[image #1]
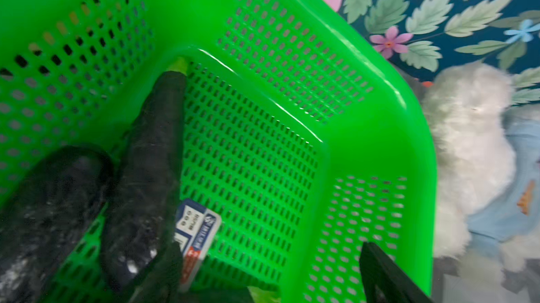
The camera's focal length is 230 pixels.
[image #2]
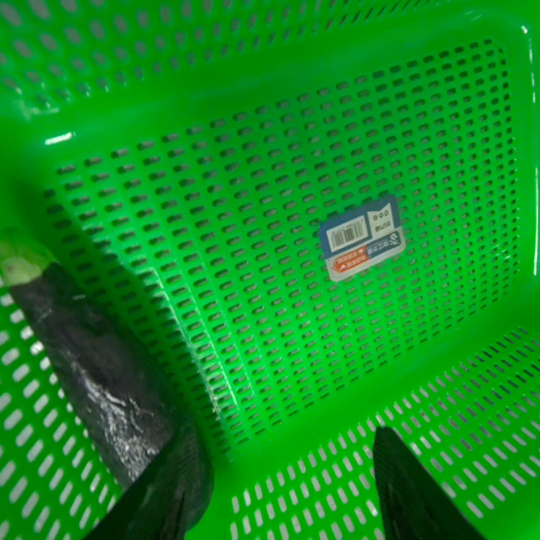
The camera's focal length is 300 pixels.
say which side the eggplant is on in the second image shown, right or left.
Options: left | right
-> left
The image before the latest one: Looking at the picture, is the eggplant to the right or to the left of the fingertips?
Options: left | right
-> left
